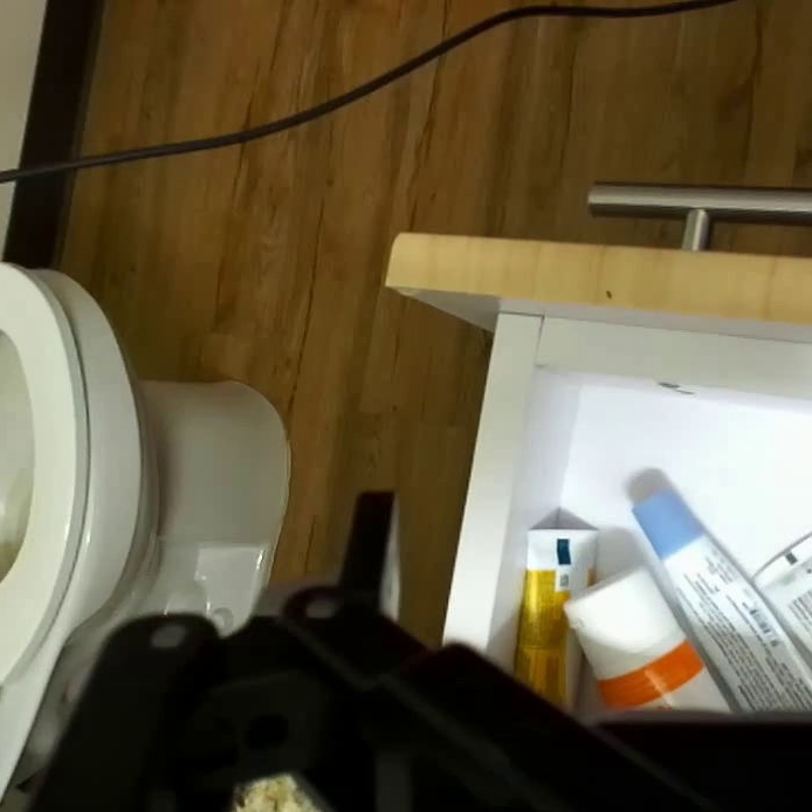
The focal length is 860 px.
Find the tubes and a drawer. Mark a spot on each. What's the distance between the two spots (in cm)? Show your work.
Tubes: pixel (738, 620), depth ≈ 28.4 cm
Drawer: pixel (499, 456), depth ≈ 28.1 cm
Difference across the image ≈ 9.6 cm
Depth difference = 28.4 - 28.1 = 0.3 cm
Total distance = sqrt(difference across the image^2 + depth difference^2) = sqrt(9.6^2 + 0.3^2) = 9.6 cm
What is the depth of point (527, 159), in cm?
115.2
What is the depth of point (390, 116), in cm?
125.1
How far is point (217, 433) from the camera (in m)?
1.19
